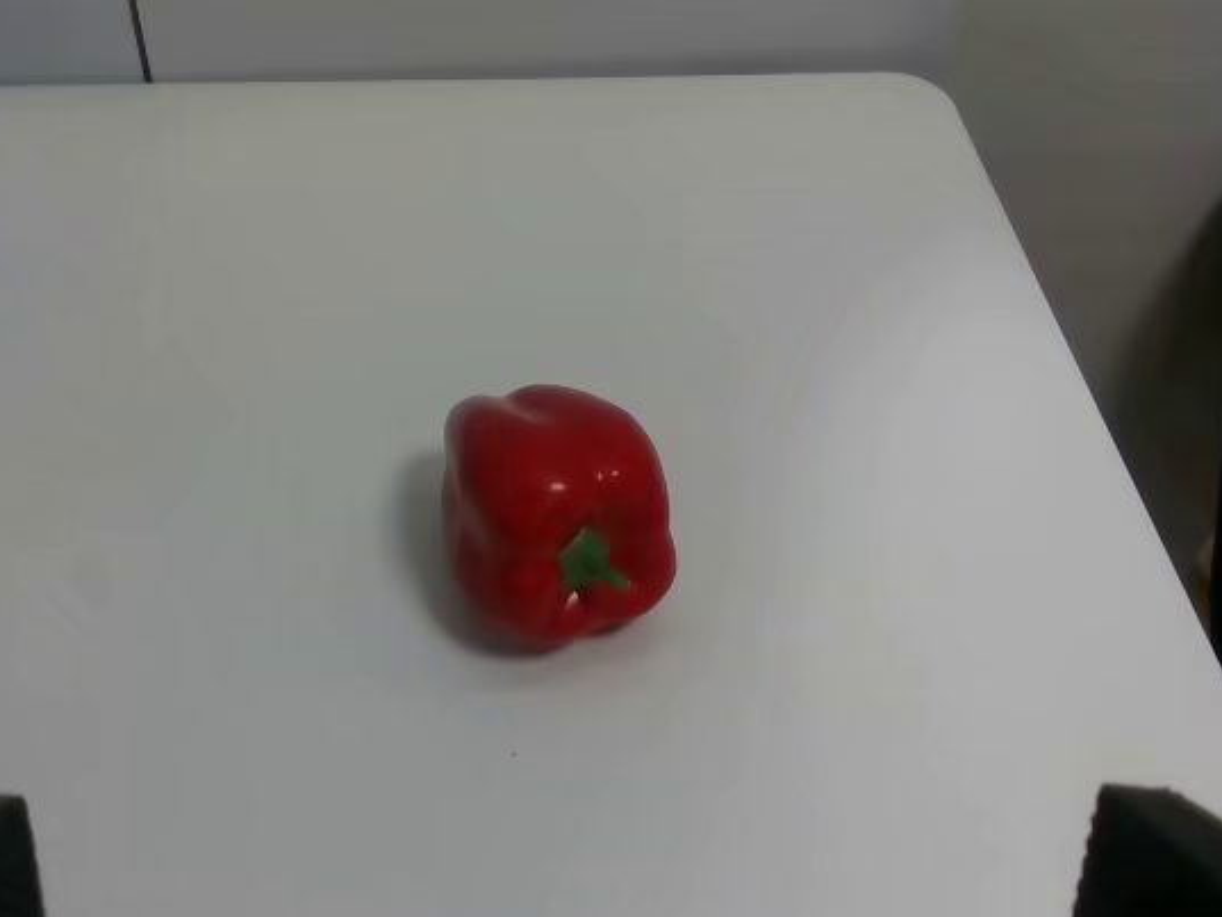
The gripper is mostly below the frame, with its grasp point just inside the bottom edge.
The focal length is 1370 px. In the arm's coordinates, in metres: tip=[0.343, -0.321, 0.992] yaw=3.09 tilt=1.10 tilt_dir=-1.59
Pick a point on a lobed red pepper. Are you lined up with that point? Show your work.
Lobed red pepper: at (560, 542)
Where the gripper would land, going straight down: below the picture
Gap right in the picture ~ -0.006 m
Gap up in the picture ~ 0.222 m
Picture right, in the arm's axes = (cos(yaw), sin(yaw)) = (cos(3.09), sin(3.09)) = (-0.999, 0.052)
Picture up, in the arm's axes = (-sin(yaw), cos(yaw)) = (-0.052, -0.999)
Move = gap right * picture right + gap up * picture up = -0.006 * (-0.999, 0.052) + 0.222 * (-0.052, -0.999) = (-0.006, -0.222) m
New position = tip + move = (0.343, -0.321) + (-0.006, -0.222) = (0.337, -0.543) m
Distance to move = sqrt((-0.006)**2 + (-0.222)**2) = 0.222 m
Lined up (within 0.02 m)? 0.222 >= 0.02, so no
